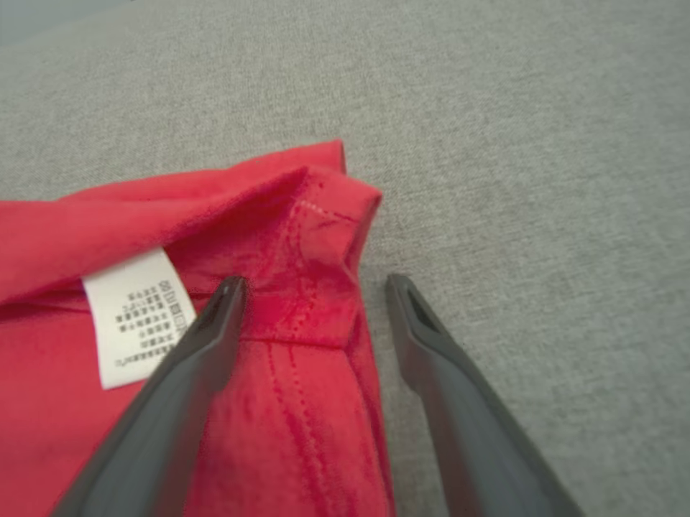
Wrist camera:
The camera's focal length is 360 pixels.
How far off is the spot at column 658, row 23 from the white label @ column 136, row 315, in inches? Taking depth into account, the white label @ column 136, row 315 and the spot at column 658, row 23 are 8.6 in apart.
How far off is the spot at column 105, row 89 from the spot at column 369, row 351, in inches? Taking depth into account, the spot at column 369, row 351 and the spot at column 105, row 89 are 7.3 in apart.
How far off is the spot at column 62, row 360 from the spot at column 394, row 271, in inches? Taking depth into account, the spot at column 394, row 271 and the spot at column 62, row 360 are 4.1 in apart.
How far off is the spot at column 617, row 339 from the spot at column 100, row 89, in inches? Taking depth into account, the spot at column 100, row 89 and the spot at column 617, row 339 are 9.1 in apart.
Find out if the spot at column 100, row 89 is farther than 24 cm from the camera No.
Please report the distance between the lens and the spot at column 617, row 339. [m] The z-distance from the camera to the spot at column 617, row 339 is 0.092 m.
